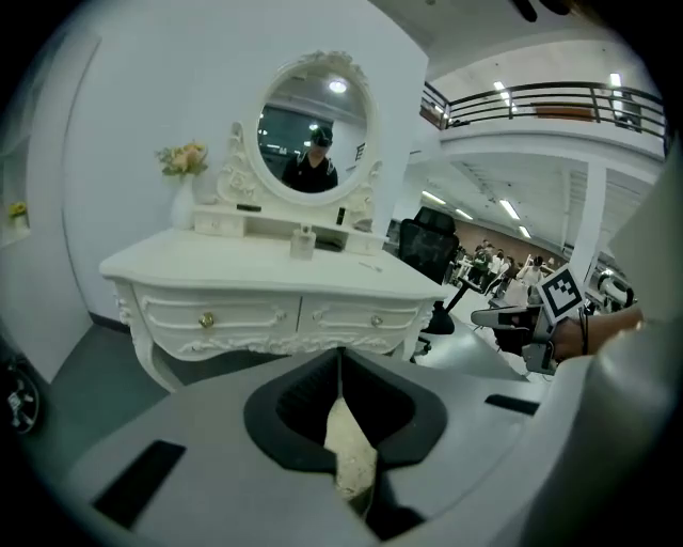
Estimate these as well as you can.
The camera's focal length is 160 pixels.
From where the picture was taken, point (379, 314) is about 44 cm away.
Weighing point (386, 294) against point (401, 211) for camera distance, the nearer is point (386, 294).
Of point (367, 219) and point (213, 176), nearest the camera position is point (213, 176).
The distance between the lens and point (211, 204) is 49 cm.
Point (367, 219) and point (383, 326) are 47 cm apart.
The 3D distance between point (401, 211) and point (386, 294) comes to 459 cm.
The image puts point (383, 326) at a depth of 46 cm.
